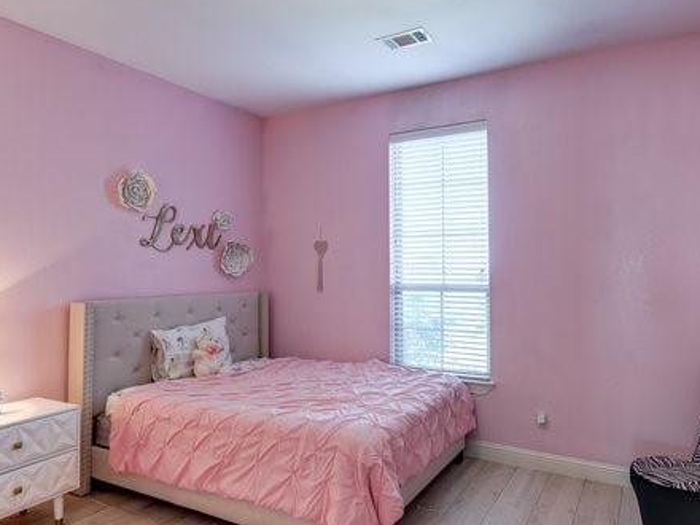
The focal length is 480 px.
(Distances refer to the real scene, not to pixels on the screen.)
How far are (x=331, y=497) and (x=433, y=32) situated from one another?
8.23 ft

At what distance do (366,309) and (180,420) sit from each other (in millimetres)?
1644

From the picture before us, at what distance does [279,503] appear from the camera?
2.27m

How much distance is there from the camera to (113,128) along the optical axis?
3.36m

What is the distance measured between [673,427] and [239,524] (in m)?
2.45

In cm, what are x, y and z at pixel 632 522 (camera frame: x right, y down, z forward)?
(147, 135, 239)

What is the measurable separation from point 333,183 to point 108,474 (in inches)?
98.6

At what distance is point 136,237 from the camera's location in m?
3.52

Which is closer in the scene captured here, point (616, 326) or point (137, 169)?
point (616, 326)

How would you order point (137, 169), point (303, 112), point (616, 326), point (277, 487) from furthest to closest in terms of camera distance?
point (303, 112) → point (137, 169) → point (616, 326) → point (277, 487)

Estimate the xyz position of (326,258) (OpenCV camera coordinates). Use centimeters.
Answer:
(-18, -4, 409)

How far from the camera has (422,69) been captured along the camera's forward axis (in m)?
3.27

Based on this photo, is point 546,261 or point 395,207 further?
point 395,207

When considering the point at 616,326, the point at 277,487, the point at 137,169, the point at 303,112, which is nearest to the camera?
the point at 277,487

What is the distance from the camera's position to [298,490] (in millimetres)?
2229

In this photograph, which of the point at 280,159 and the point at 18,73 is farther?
the point at 280,159

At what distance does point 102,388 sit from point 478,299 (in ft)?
8.12

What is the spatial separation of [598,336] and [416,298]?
1323 mm

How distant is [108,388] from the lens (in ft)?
10.4

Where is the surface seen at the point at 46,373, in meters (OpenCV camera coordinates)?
(-1.77, 0.65, 3.09)

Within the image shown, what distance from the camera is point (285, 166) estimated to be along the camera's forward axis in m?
4.37

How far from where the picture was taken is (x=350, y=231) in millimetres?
3961

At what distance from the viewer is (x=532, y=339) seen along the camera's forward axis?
3106mm
